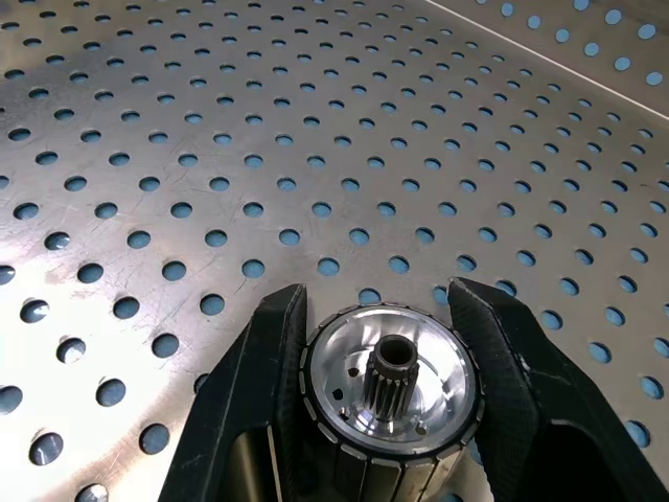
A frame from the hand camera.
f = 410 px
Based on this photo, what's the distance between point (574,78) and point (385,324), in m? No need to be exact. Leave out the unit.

0.19

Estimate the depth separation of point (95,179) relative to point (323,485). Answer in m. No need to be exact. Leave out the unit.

0.04

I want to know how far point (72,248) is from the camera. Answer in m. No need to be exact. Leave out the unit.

0.12

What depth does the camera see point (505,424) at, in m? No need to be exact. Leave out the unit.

0.07

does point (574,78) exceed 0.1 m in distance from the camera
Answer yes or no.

Yes

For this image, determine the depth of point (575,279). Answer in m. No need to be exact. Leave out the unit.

0.14

